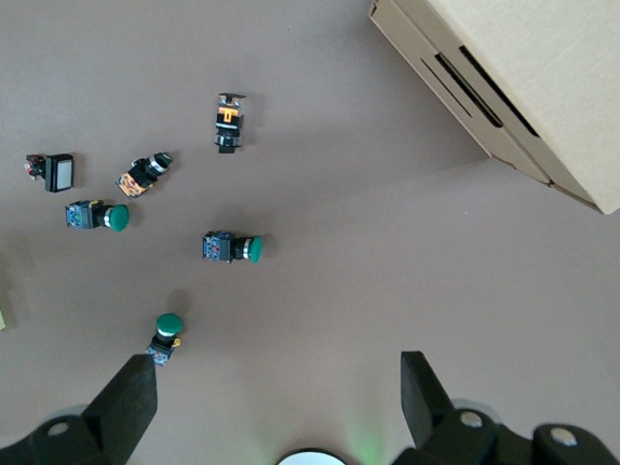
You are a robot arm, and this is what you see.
From the hand camera's perspective, the cardboard box at pixel [527, 40] is offset from the gripper centerline by 15.7 centimeters up.
Along the gripper's pointing direction, the cardboard box at pixel [527, 40] lies ahead of the fingertips by 13.2 centimeters.
With respect to the gripper tips, the lateral displacement of the cardboard box at pixel [527, 40] is 16.1 centimeters to the right.
